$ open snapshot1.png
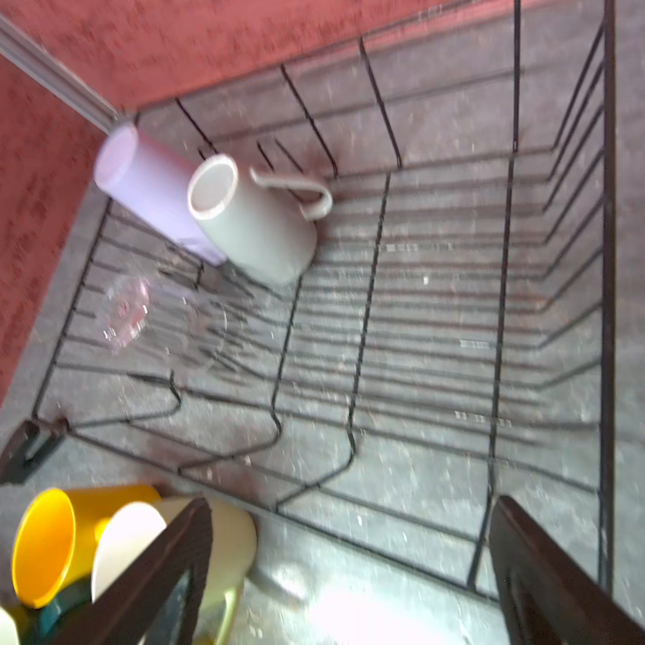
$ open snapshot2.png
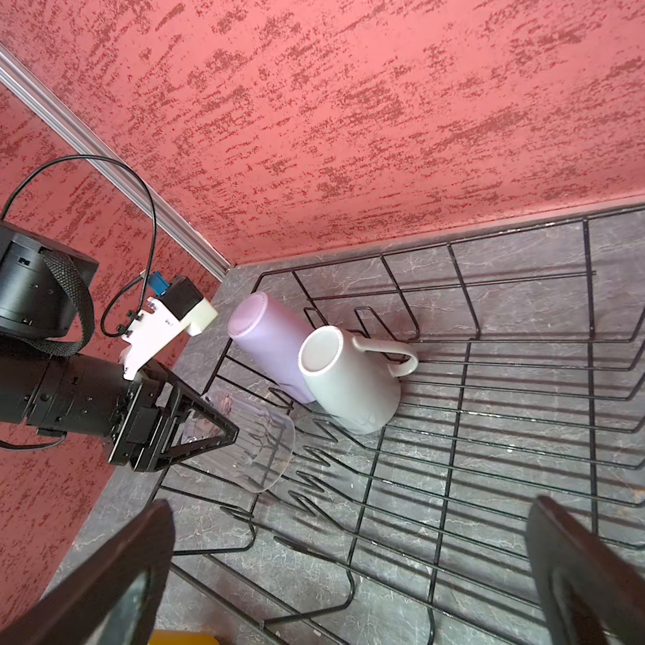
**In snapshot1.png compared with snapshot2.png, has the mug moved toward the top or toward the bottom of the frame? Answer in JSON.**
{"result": "toward the top"}

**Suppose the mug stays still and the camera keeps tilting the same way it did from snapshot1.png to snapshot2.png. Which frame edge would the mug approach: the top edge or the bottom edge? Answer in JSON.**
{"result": "the bottom edge"}

